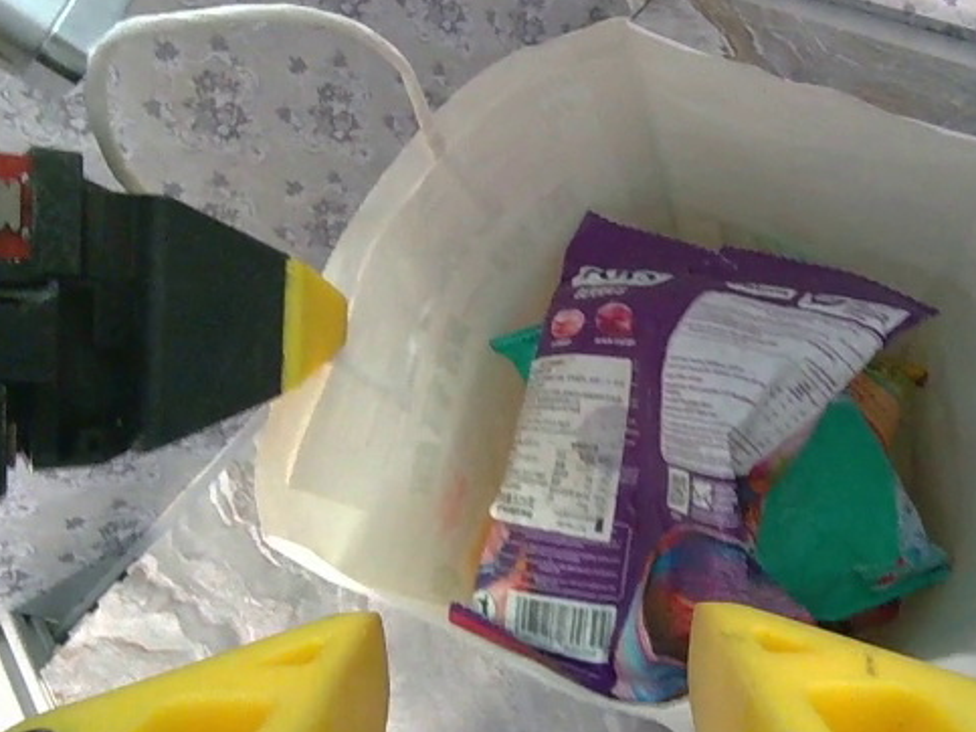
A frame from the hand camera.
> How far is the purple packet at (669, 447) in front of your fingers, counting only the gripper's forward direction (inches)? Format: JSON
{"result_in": 5.4}
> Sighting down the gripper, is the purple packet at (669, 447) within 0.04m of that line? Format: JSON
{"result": false}
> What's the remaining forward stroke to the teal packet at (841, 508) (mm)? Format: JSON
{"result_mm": 156}
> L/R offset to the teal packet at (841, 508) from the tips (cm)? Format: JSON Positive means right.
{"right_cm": 10.9}
